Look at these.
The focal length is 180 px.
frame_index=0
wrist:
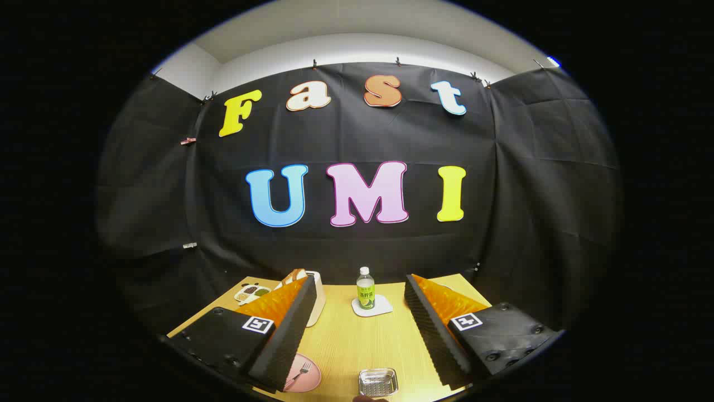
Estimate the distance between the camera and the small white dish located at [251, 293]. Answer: Estimated at 63.8 cm.
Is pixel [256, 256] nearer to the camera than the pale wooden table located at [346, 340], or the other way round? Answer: Closer: the pale wooden table located at [346, 340]
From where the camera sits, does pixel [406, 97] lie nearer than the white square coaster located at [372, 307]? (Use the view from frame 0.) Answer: no
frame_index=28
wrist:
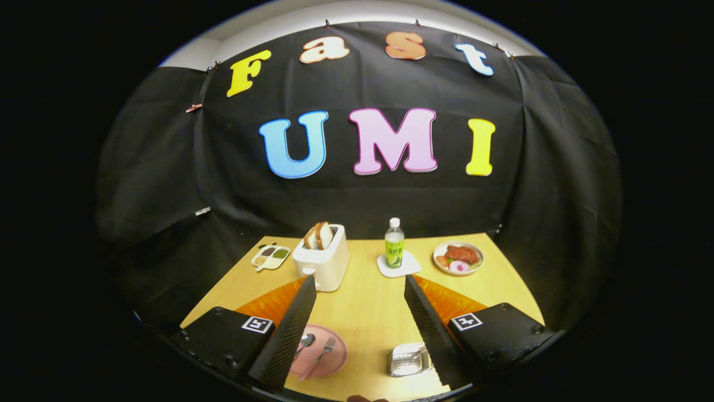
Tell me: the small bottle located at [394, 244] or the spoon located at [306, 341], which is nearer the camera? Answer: The spoon is the nearer one.
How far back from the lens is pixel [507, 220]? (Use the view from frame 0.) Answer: It's 74.0 cm away.
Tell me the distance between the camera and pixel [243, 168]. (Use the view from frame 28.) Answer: I'd say 75.6 cm.
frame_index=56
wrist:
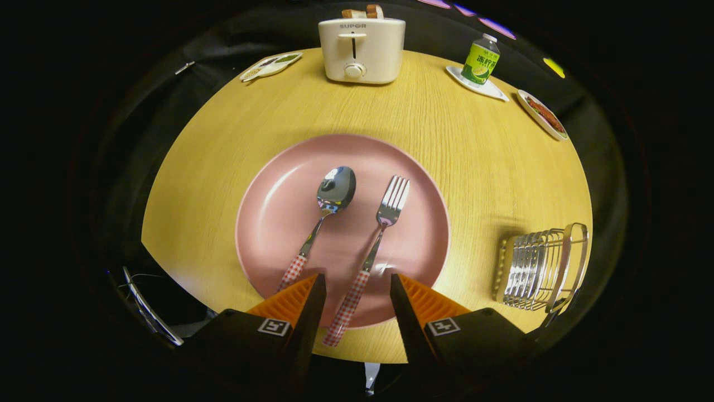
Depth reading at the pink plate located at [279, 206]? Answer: About 17.3 cm from the camera.
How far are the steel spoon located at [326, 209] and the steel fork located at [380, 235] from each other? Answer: ~5.7 cm
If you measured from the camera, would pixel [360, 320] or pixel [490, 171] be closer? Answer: It looks like pixel [360, 320] is nearer.
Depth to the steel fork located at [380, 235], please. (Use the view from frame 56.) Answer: I'd estimate 16.4 cm.
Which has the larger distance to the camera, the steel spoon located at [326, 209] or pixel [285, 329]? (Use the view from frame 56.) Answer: Farther: the steel spoon located at [326, 209]
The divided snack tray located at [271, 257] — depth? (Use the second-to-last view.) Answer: The camera is 68.9 cm from the divided snack tray located at [271, 257].
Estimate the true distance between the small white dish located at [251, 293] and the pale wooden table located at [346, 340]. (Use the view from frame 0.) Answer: About 51.5 cm apart.
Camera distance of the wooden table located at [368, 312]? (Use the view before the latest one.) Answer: About 41.9 cm from the camera.
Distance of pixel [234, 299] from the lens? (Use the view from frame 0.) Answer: Around 57.0 cm.
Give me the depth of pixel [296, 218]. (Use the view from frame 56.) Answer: I'd estimate 17.2 cm.
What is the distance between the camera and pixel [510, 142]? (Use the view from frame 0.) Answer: About 69.1 cm.
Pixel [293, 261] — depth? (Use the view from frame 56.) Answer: 15.3 cm.
